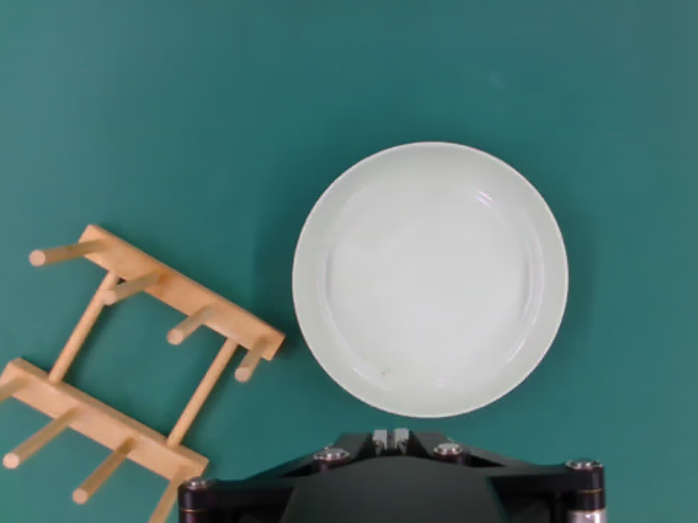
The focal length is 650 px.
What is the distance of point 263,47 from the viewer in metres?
0.481

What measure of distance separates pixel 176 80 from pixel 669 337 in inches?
16.55

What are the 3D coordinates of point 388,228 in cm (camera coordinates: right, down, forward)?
(3.0, -2.4, 48.5)

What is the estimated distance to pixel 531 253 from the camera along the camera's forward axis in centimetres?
48.5

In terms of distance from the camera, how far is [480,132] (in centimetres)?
48.7

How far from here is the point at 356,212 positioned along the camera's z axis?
479 mm

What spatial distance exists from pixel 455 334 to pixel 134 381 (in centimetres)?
24.2

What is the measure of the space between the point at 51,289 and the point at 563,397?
0.392 m

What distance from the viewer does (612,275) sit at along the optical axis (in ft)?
1.632

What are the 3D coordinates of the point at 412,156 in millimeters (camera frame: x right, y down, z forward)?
(45, -76, 469)

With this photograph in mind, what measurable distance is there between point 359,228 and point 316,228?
0.034 m

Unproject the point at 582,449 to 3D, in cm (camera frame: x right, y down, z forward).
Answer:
(18.5, 15.0, 51.0)

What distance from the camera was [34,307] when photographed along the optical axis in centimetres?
49.4

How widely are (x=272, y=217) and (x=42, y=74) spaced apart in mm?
186

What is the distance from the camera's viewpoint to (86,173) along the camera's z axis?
48.7cm

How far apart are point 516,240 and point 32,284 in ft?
1.163

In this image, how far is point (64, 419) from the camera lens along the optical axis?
475 mm

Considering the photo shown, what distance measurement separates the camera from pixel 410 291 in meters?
0.491
